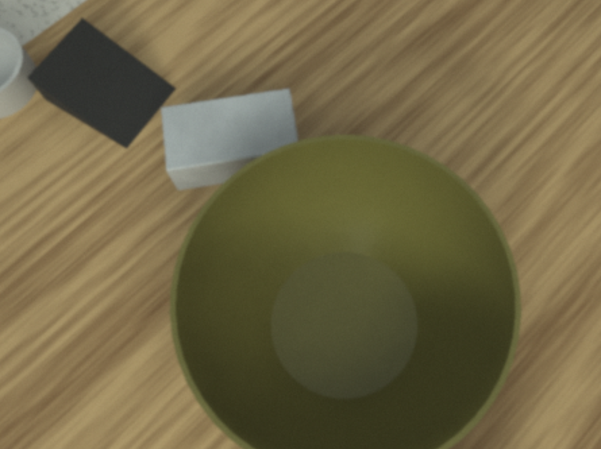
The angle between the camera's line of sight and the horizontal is 71°.
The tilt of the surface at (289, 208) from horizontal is 59°.
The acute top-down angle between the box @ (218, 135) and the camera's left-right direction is 9°.
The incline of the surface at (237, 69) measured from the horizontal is 0°.
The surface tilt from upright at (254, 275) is 39°.
